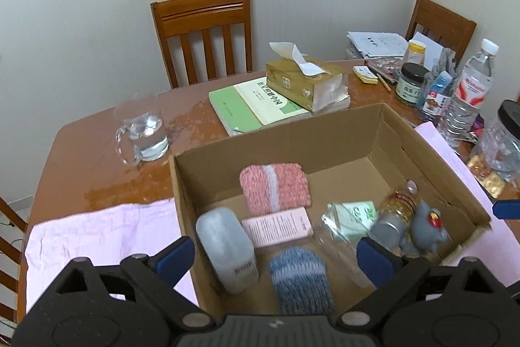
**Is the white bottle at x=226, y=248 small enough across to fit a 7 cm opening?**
yes

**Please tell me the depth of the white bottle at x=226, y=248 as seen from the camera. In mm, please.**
Somewhere near 237 mm.

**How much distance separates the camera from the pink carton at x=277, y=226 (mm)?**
Roughly 309 mm from the viewpoint.

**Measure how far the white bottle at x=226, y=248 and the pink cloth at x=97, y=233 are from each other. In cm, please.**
roughly 22.9 cm

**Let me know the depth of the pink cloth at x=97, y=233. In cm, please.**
32.3 cm, roughly.

